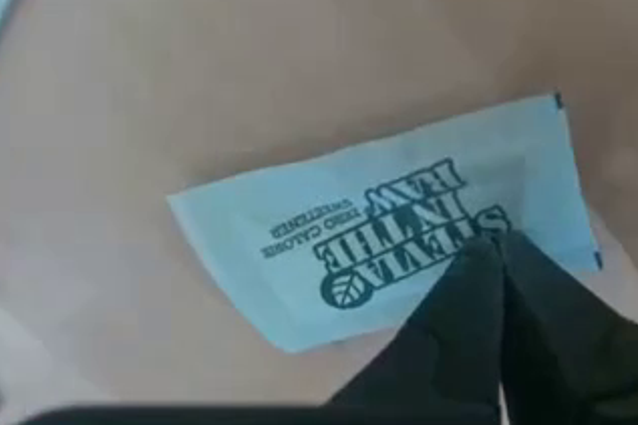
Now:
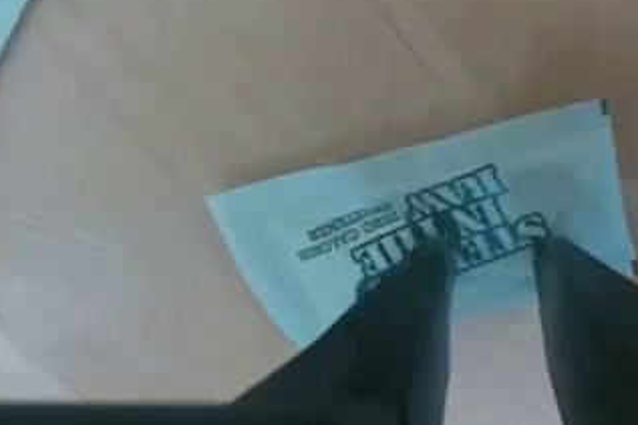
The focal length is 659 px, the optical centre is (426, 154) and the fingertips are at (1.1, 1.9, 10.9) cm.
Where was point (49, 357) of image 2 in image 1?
[48, 334]
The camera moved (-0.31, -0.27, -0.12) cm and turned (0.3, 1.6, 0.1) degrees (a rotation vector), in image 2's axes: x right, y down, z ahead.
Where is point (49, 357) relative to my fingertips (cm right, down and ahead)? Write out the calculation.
Same point in image 1: (48, 334)
Lens distortion: small
Corrected for the turn = (48, 334) rotated by (-0.3, -1.6, -0.1) degrees = (23, 341)
Disparity in x = 23 − 49 = -26 px
Pixels from centre = 23 − 426 = -403 px
Depth = (focal length × move right − pixels from centre × move ahead) / disparity = (659 × (-0.31) − (-403) × (-0.12)) / (-26) = (-204.29 − 48.36) / (-26) = -252.65 / (-26) = 9.7 cm
Right of the camera = (x − centre x) × depth / focal length = (49 − 426) × 9.7 / 659 = -5.5 cm
Down from the camera = (y − centre y) × depth / focal length = (357 − 154) × 9.7 / 659 = 3.0 cm
From the fingertips = (right, down, depth) − fingertips = (-5.5, 3.0, 9.7) − (1.1, 1.9, 10.9) = (-6.6, 1.1, -1.2) cm
Would closing now pinch that exact spot? no
